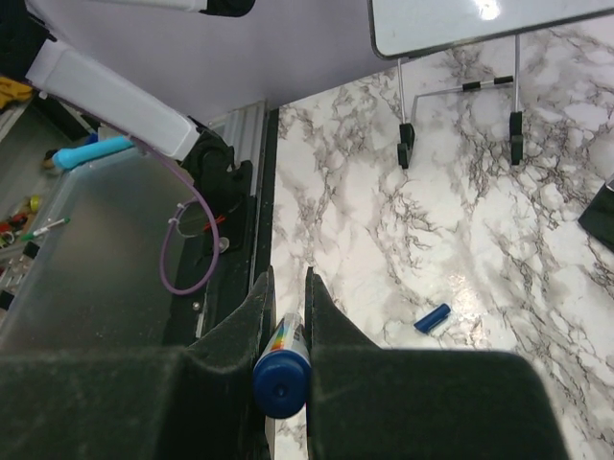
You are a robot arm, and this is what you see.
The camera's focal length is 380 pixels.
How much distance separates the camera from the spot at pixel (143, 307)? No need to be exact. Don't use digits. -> fifty-seven centimetres
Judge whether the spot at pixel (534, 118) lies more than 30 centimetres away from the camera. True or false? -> true
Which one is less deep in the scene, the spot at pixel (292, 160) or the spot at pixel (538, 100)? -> the spot at pixel (538, 100)
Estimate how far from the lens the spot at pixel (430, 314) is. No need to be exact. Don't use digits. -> forty centimetres
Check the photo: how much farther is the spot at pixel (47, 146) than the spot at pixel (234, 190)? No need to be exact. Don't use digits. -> two hundred four centimetres
